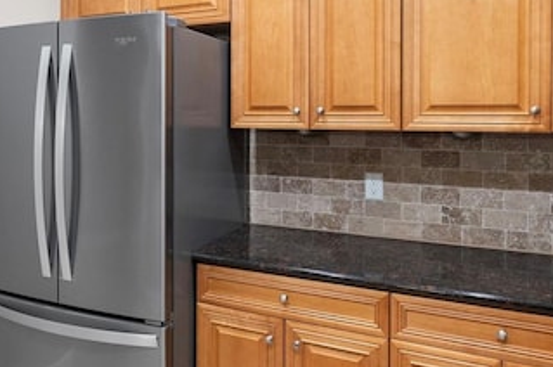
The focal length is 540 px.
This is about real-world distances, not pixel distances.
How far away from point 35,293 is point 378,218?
60.4 inches

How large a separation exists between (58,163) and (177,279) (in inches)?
25.6

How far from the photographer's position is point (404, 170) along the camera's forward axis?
2516 millimetres

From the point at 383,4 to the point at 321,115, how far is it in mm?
483

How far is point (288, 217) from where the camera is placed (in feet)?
8.83

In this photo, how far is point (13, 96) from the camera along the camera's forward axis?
2.08m

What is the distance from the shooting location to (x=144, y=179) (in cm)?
193

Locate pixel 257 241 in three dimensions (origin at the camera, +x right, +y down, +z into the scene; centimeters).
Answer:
(-9, 25, 237)

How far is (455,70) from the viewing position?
2.08m

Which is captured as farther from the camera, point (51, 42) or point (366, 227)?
point (366, 227)

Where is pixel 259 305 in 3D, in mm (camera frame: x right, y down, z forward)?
(-74, 450, 2026)

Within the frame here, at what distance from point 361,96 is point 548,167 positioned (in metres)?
0.79

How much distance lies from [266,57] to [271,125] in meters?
0.29

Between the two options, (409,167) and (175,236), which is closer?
(175,236)

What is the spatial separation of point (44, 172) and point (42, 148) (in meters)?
0.10

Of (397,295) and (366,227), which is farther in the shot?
(366,227)

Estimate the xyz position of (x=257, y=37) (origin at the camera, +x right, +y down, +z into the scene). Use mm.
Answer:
(-90, -632, 2311)

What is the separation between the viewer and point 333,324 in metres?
1.94

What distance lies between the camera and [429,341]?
6.02 ft

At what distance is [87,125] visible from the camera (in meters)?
1.97

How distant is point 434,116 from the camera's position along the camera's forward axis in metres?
2.12
